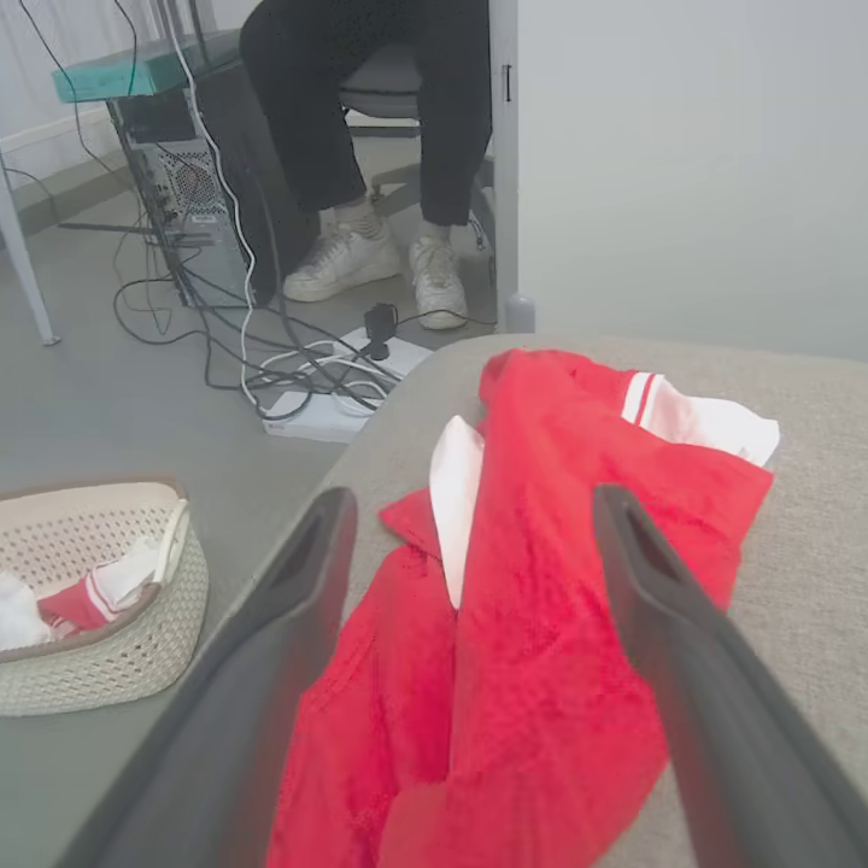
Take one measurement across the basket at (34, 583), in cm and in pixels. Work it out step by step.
True span ~ 25.8 cm
Edge pixels: (25, 491), (48, 713)
Span in pixels = sqrt((48 - 25)**2 + (713 - 491)**2) = 223 px
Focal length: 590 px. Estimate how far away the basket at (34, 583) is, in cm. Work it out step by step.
Distance from the camera = focal length * true span / span in pixels = 590 * 25.8 / 223 = 68.3 cm
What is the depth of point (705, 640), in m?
0.07
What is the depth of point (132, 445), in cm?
107.4
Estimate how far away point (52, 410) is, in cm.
112.9
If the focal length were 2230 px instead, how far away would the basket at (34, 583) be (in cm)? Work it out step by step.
Distance from the camera = focal length * true span / span in pixels = 2230 * 25.8 / 223 = 258.0 cm
